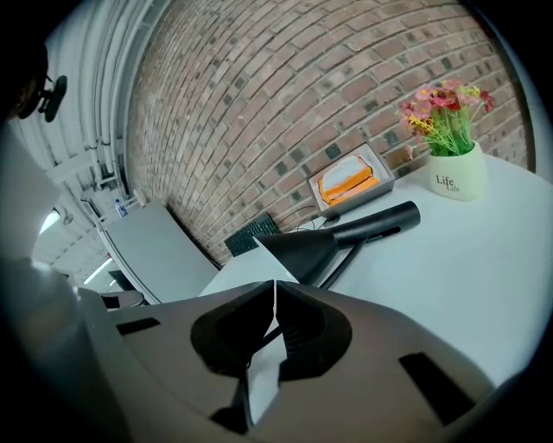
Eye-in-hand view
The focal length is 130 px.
Q1. The shade at <302, 246> or point <288, 134>: which one is nearer the camera?
A1. The shade at <302, 246> is the nearer one.

Q2. Could you check which is nearer to the camera, point <306, 232> or point <349, 109>?
A2. Point <306, 232>.

Q3. Is it point <236, 163> or point <357, 134> that's farther from the camera?
A3. Looks like point <236, 163>.

Q4. What's the camera's distance to point <241, 177> (cm)? Round it.
A4. 53 cm from the camera.

Q5. Point <270, 271> is less than 19 cm from camera, true?
A5. nope

Q6. What distance is there between point <357, 134> and the shade at <302, 246> (cm)? Round it.
A6. I'd say 36 cm.

